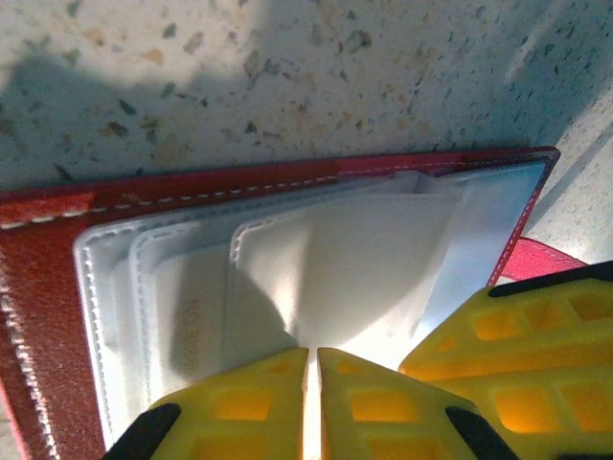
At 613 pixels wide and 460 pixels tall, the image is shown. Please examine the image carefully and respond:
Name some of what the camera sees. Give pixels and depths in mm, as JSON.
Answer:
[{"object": "card holder", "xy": [48, 287], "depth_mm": 53}]

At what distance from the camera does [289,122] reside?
6.5 centimetres

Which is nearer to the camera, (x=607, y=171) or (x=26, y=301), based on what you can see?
(x=26, y=301)

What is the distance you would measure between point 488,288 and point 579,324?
0.025 metres

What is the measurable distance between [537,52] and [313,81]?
74mm

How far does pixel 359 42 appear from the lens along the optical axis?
2.55 inches

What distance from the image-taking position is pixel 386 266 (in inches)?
3.76

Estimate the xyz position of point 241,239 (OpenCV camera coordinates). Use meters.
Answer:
(-0.011, 0.002, 0.066)

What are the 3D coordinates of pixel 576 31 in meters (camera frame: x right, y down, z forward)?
(0.077, -0.057, 0.105)

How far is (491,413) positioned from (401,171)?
0.056 meters

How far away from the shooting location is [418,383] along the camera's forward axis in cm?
6.9

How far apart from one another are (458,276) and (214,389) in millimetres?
93

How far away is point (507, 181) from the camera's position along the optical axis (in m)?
0.115

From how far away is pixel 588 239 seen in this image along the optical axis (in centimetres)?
26.3

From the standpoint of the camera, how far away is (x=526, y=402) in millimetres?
76

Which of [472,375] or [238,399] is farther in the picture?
[472,375]

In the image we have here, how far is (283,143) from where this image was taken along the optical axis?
0.218 ft

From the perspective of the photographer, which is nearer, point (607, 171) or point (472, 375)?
point (472, 375)
